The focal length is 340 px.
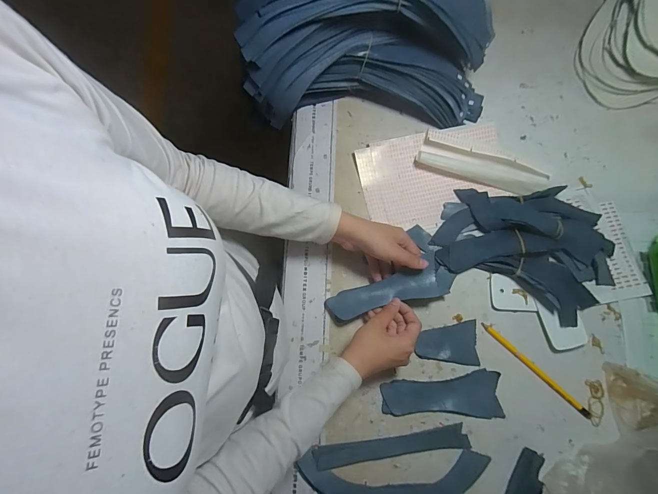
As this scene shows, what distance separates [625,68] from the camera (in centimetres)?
53.1

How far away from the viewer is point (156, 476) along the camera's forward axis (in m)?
0.177

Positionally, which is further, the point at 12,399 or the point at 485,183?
the point at 485,183

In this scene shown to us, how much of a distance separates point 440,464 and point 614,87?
0.638 meters

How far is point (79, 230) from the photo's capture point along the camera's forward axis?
6.28 inches

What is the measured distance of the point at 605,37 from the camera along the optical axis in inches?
21.50

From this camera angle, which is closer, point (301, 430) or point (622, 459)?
point (301, 430)

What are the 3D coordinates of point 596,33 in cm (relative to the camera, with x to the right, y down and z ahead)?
(44.1, -35.3, 55.7)

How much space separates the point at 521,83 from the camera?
0.568m

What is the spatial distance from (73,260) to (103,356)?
4.8 centimetres

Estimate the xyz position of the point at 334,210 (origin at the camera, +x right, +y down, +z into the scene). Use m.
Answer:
(0.007, -0.045, 0.415)

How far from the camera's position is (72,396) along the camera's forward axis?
0.495 ft

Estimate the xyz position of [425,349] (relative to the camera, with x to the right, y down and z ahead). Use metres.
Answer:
(0.134, 0.143, 0.469)

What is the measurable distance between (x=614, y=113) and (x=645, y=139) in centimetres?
6.3

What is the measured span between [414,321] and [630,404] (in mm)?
320

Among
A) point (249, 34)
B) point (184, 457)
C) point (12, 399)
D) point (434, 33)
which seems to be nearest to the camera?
point (12, 399)

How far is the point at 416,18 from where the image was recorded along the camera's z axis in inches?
16.30

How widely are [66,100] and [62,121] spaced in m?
0.016

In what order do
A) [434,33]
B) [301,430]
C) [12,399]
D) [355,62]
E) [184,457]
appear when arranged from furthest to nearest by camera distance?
1. [355,62]
2. [434,33]
3. [301,430]
4. [184,457]
5. [12,399]

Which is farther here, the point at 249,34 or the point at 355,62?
the point at 355,62

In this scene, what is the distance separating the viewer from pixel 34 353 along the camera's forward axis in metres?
0.141

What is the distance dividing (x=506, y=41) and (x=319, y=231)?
1.603ft

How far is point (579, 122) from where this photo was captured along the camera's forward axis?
0.556 m
